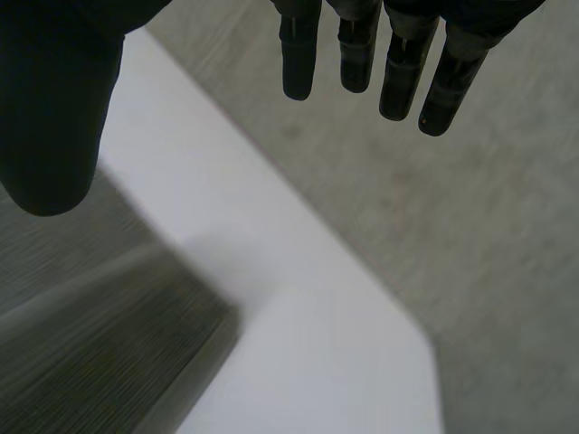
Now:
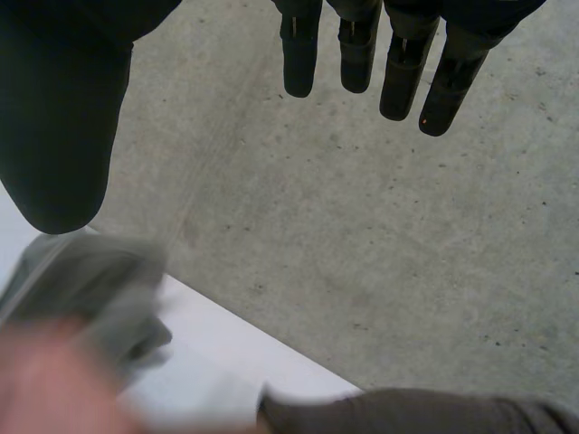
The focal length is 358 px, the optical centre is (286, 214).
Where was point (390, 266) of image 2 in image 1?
[451, 147]
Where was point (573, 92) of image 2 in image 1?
out of view
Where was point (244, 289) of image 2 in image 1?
[277, 128]
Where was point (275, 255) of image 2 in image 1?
[324, 97]
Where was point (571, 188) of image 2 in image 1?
out of view
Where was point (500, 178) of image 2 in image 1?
out of view
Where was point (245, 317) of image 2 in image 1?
[269, 159]
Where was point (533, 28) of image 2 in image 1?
out of view
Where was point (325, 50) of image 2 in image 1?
out of view
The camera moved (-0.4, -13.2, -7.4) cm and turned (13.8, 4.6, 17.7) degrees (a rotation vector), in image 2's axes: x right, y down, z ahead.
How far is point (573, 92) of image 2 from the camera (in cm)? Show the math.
Same point in image 1: out of view, so can't triangulate
Depth by eye ≈ 58.6 cm
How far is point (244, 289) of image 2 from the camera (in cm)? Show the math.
Same point in image 1: (277, 128)
Lens distortion: small
Without the rotation = (277, 128) rotated by (-13.8, -4.6, -17.7) degrees = (237, 225)
Shift in y = 225 − 289 = -64 px
Pixels from centre = 225 − 214 = 11 px
Depth = (focal length × move down − pixels from centre × move ahead) / shift = (358 × (-13.2) − 11 × (-7.4)) / (-64) = (-4725.6 − (-81.4)) / (-64) = -4644.2 / (-64) = 72.6 cm
